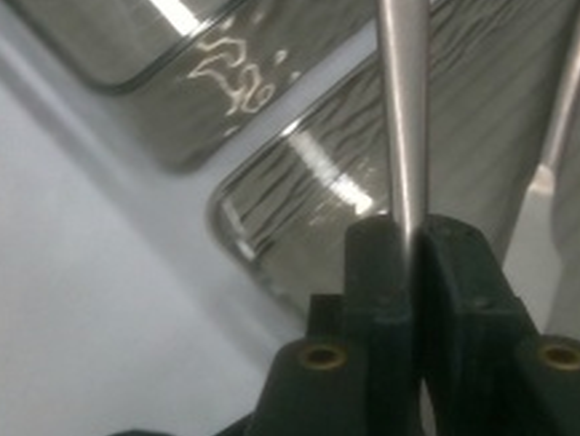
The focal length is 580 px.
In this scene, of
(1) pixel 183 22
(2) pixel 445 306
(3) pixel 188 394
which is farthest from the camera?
(1) pixel 183 22

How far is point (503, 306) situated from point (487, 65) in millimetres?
190

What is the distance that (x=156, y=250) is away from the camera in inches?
9.00

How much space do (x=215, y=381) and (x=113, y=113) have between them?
0.371ft

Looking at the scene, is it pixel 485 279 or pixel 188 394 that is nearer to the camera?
pixel 485 279

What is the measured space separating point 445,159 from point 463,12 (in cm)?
6.4

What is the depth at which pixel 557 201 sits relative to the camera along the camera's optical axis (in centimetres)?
22.4

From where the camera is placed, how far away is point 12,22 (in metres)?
0.254

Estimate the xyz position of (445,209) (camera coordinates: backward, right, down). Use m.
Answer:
(-0.225, 0.062, -0.003)

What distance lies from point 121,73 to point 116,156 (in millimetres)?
35

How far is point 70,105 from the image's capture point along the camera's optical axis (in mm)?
244

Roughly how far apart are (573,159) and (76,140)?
0.201 meters

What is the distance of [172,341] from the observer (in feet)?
0.722

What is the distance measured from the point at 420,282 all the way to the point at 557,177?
0.164 meters

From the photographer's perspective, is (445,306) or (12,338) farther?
(12,338)

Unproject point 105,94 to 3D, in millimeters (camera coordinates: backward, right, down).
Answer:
(-161, -48, -33)

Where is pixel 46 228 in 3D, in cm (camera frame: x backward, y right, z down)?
(-23.3, -9.1, 0.4)

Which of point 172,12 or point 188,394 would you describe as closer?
point 188,394

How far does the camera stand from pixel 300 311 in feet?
0.715

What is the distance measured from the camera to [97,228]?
23.2 cm

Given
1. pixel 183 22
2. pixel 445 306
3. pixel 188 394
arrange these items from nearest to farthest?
pixel 445 306, pixel 188 394, pixel 183 22

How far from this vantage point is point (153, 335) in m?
0.221

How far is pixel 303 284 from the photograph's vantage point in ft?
0.723
